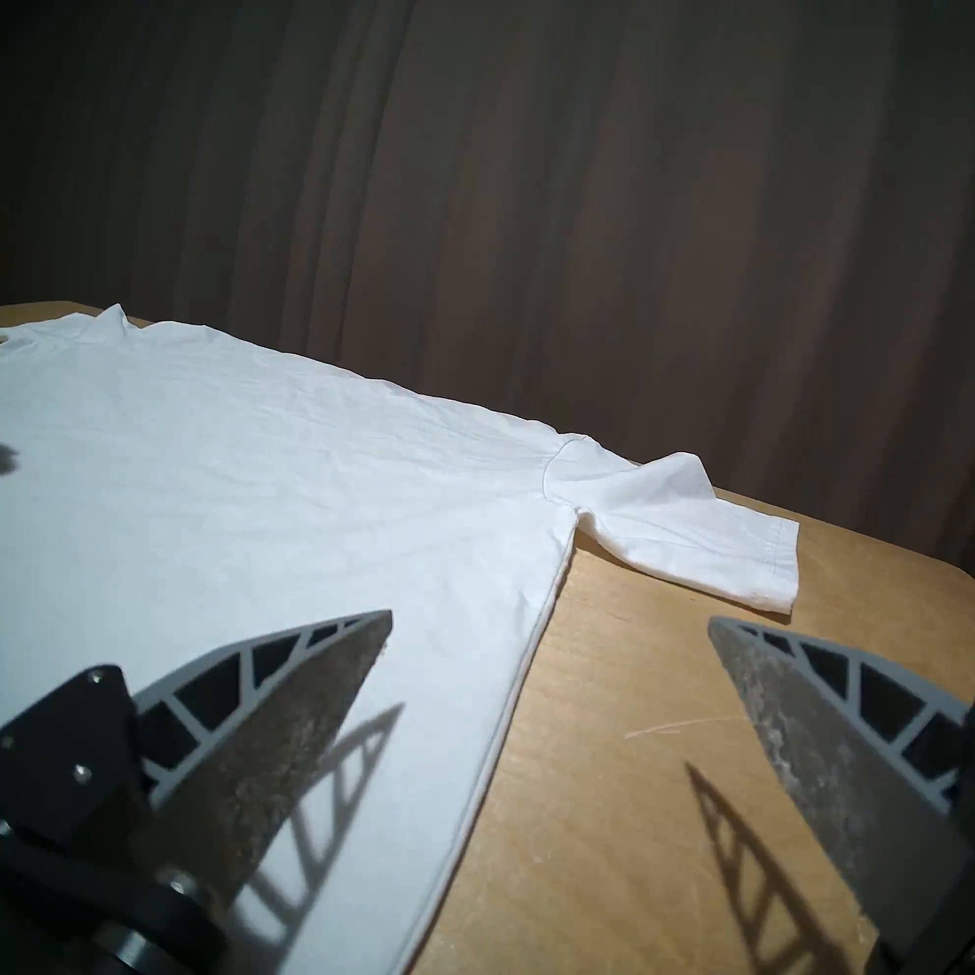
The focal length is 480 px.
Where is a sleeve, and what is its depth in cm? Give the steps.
Pixel: (673, 502)
Endpoints: (544, 474), (796, 554)
Size in the image = sqrt((796 - 544)^2 + (554 - 474)^2) = 264 px
Actual size: about 17.8 cm
Depth = focal length * actual size / size in the image = 480 * 17.8 / 264 = 32.4 cm
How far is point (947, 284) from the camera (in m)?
0.77
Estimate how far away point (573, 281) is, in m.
0.95
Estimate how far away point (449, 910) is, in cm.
8.4
